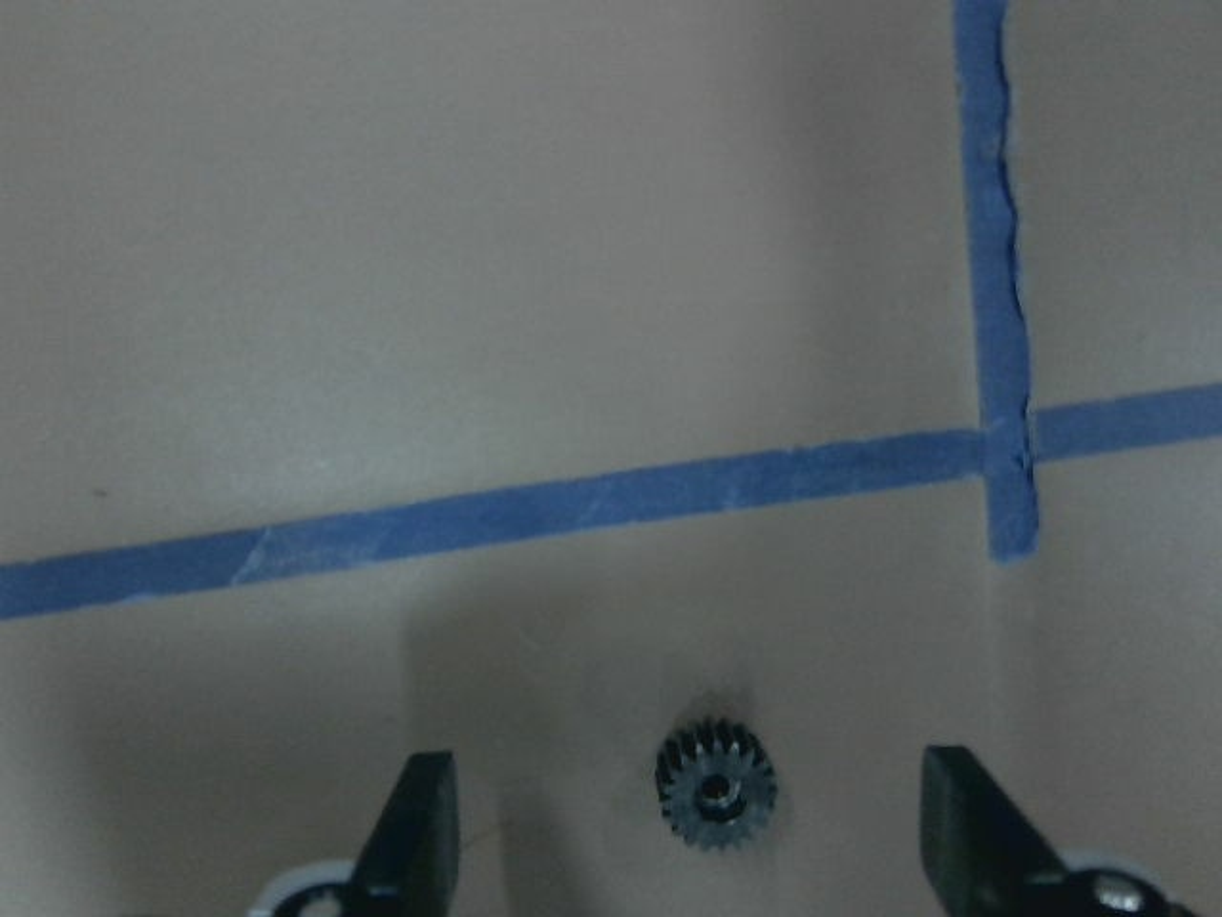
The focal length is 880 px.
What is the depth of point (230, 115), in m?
0.15
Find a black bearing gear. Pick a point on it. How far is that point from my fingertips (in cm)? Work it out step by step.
Where the fingertips would meet: at (684, 779), depth ≈ 16.0 cm
Black bearing gear: at (715, 774), depth ≈ 16.5 cm
Forward = object depth − fingertip depth = 16.5 − 16.0 = 0.5 cm
Right of the fingertips ≈ 0.6 cm
Down from the fingertips ≈ 0.1 cm
Straight-line distance = √(forward² + right² + down²) = √(0.5² + 0.6² + 0.1²) = 0.8 cm
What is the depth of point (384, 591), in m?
0.16
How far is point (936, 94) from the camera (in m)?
0.15
